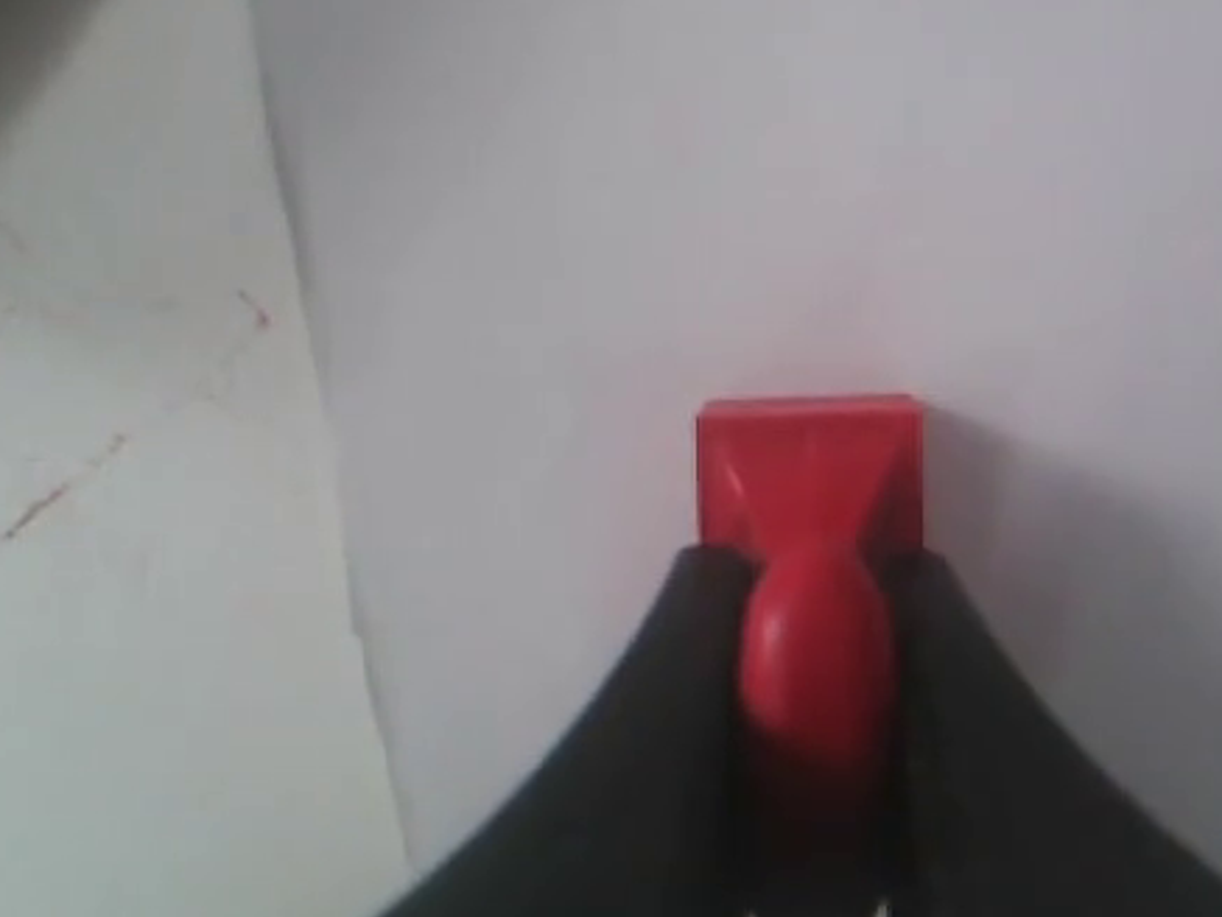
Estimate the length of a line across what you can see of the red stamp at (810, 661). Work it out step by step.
Real span ~ 3.9 cm
Edge pixels: (810, 398), (810, 865)
Span in pixels = 865 - 398 = 467 px
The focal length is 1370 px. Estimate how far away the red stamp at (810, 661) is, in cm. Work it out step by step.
Distance from the camera = focal length * real span / span in pixels = 1370 * 3.9 / 467 = 11.4 cm
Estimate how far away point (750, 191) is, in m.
0.135
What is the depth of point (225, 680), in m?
0.140
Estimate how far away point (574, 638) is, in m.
0.138
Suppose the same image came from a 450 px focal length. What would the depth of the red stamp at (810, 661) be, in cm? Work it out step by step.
Distance from the camera = focal length * real span / span in pixels = 450 * 3.9 / 467 = 3.8 cm
